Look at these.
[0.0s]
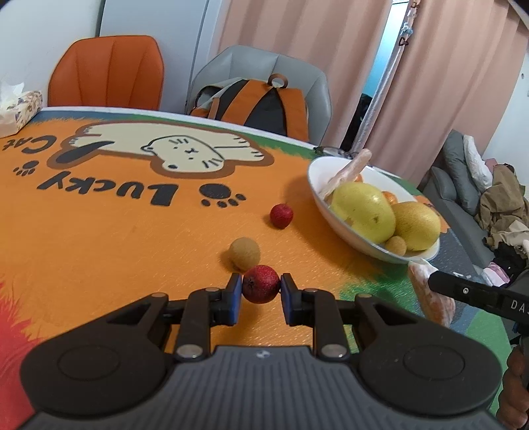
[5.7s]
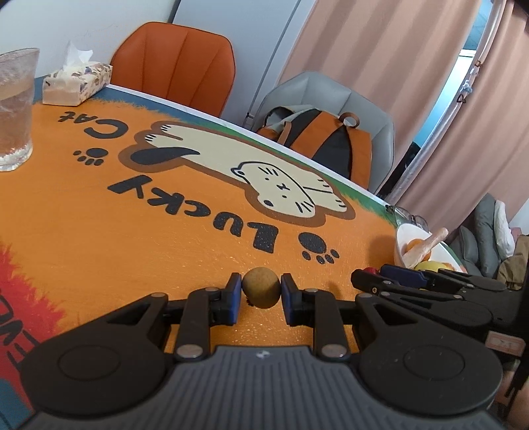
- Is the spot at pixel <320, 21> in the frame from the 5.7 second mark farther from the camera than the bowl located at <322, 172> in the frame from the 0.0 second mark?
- yes
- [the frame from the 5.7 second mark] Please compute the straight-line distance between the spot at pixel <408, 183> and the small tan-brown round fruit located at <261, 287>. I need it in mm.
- 1675 mm
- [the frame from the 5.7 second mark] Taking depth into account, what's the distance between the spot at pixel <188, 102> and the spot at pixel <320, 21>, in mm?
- 923 mm
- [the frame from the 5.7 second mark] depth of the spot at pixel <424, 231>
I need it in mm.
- 345 mm
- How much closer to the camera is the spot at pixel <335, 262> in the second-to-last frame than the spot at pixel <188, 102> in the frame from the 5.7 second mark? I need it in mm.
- 590 mm
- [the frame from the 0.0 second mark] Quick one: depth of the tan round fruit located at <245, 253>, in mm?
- 196 mm
